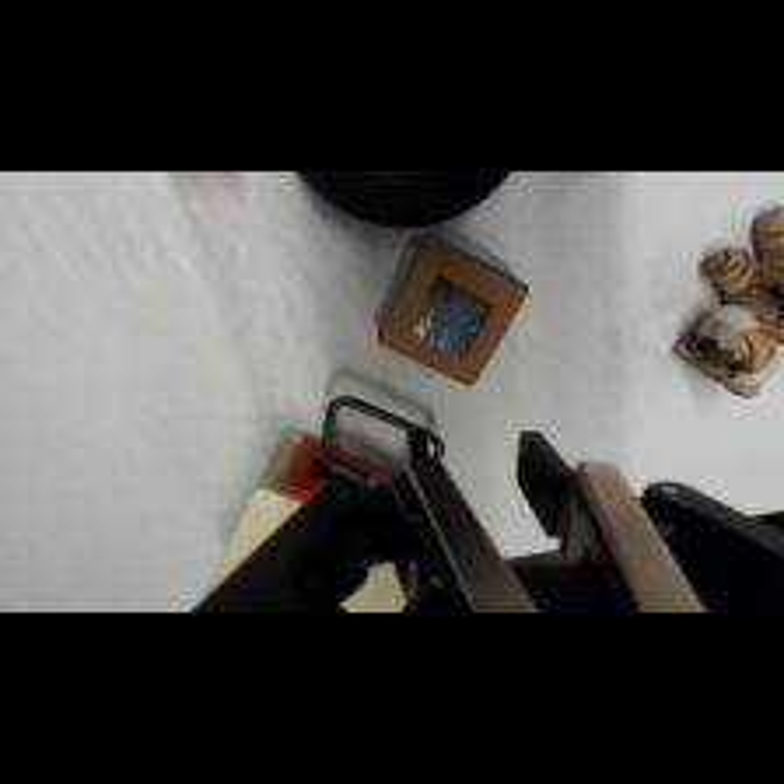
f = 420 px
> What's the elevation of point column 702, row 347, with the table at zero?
It's 33mm up.
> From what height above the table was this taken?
The camera is at 370mm.
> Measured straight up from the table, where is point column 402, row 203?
Its height is 20mm.
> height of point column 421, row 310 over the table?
It's 38mm up.
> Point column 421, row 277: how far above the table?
Its height is 39mm.
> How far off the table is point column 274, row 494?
It's 104mm up.
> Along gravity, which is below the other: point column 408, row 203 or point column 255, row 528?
Point column 408, row 203 is lower.
